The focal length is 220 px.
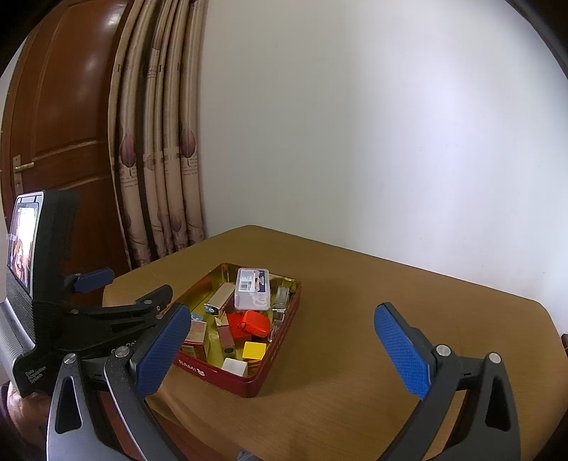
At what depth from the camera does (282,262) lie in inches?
22.30

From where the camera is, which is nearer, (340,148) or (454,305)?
(454,305)

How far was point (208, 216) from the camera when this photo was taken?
3.368ft

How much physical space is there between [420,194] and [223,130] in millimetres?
754

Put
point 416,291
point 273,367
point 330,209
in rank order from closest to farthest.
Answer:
point 273,367
point 416,291
point 330,209

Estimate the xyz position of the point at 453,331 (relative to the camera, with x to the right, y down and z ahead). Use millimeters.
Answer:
(343, 184, 306)

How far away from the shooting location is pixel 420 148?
0.464 meters

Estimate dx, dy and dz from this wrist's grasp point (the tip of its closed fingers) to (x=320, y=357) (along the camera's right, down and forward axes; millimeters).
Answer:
(58, 144, 166)

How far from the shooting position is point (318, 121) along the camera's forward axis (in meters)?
0.593

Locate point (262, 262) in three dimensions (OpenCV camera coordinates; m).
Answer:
(-0.051, 0.060, 0.564)

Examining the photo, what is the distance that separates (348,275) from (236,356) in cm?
33.6

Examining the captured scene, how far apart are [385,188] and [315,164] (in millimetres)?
230

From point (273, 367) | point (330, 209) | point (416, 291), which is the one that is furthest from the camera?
point (330, 209)

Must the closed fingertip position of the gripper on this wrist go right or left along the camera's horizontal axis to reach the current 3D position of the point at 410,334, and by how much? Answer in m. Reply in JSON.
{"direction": "right", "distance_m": 0.054}

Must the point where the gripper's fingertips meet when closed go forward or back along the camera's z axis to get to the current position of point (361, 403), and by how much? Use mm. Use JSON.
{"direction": "forward", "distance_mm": 86}

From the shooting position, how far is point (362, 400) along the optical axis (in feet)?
0.719

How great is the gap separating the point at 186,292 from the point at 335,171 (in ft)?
1.716

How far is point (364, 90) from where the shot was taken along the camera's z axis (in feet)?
1.571

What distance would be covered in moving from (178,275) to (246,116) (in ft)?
1.969

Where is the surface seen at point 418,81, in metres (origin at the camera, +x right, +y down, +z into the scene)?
(0.367, -0.427, 0.381)

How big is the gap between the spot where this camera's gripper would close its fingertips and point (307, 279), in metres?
0.372

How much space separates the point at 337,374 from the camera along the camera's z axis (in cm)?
26.5

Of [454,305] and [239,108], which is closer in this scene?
[454,305]

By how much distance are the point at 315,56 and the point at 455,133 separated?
1.563 ft

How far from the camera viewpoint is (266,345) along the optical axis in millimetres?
317

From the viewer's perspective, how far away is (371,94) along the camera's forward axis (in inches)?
18.60
